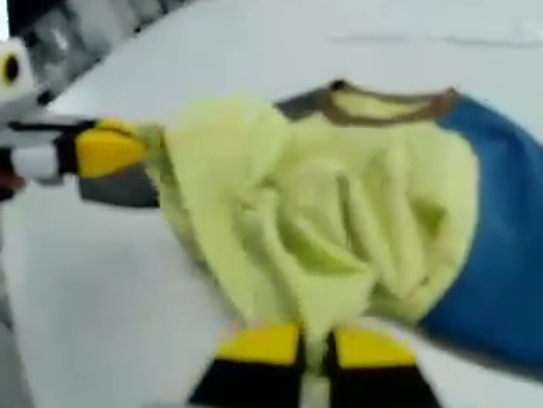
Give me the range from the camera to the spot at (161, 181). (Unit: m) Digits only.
0.236
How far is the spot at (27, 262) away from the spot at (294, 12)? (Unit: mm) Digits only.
680
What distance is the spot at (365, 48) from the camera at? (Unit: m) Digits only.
0.411
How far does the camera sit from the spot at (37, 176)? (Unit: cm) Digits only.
19.7
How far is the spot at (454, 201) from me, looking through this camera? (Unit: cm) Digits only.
17.3
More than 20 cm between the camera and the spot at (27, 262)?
yes
